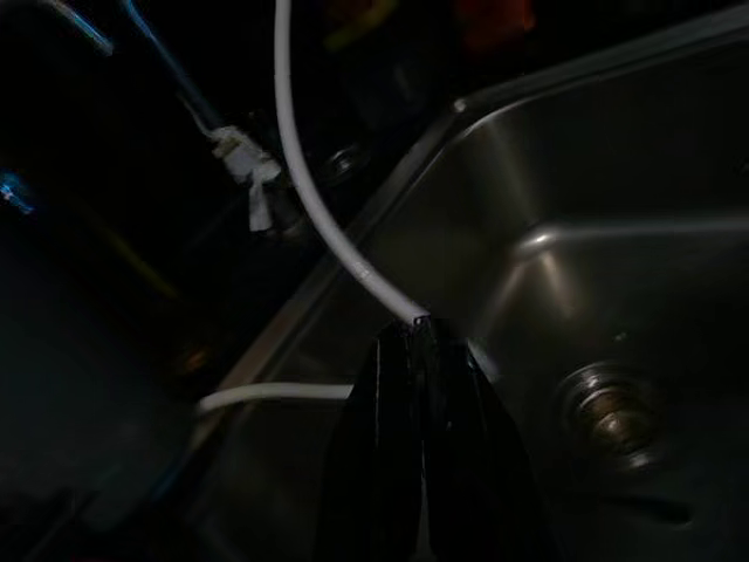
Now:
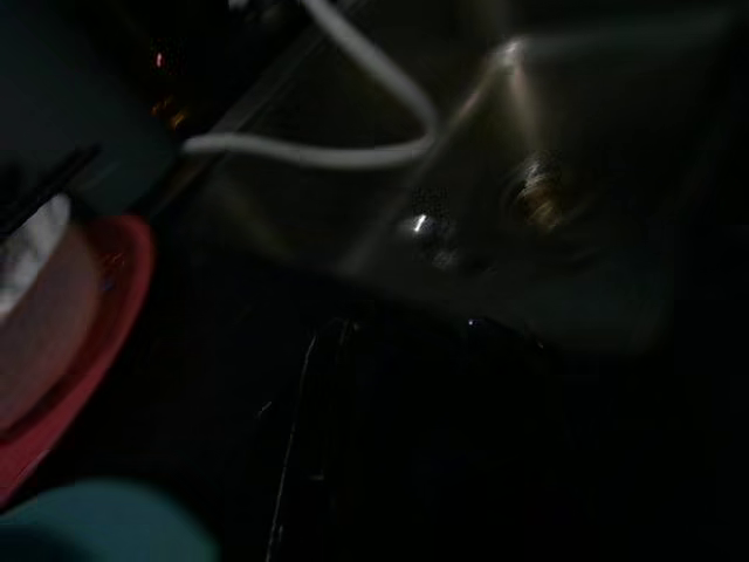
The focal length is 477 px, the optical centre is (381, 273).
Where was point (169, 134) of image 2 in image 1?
[177, 403]
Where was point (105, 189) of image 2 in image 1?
[93, 499]
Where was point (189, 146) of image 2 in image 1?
[201, 407]
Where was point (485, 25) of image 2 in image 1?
[511, 217]
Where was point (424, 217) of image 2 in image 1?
hidden
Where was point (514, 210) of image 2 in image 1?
[577, 434]
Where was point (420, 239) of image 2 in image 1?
hidden
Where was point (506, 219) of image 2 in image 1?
[569, 447]
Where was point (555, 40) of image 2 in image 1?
[586, 229]
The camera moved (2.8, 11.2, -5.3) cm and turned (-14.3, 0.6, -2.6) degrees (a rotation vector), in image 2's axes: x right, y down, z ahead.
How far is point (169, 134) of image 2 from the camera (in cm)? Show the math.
Match in image 1: (177, 403)
Lens distortion: small
Without the rotation = (177, 403) rotated by (14.3, -0.6, 2.6) degrees = (175, 272)
Parallax in y = 272 - 134 = 138 px
Pixels from centre = 272 - 273 = -1 px
Depth = (focal length · move down - pixels from centre · move ahead) / parallax = (477 · 11.2 - (-1) · (-5.3)) / 138 = (5342.4 - 5.3) / 138 = 5337.1 / 138 = 38.7 cm
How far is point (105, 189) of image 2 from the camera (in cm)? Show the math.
Match in image 1: (93, 499)
Lens distortion: small
Without the rotation = (93, 499) rotated by (14.3, -0.6, 2.6) degrees = (102, 355)
Parallax in y = 355 - 189 = 166 px
Pixels from centre = 355 - 273 = 82 px
Depth = (focal length · move down - pixels from centre · move ahead) / parallax = (477 · 11.2 - 82 · (-5.3)) / 166 = (5342.4 - (-434.6)) / 166 = 5777 / 166 = 34.8 cm
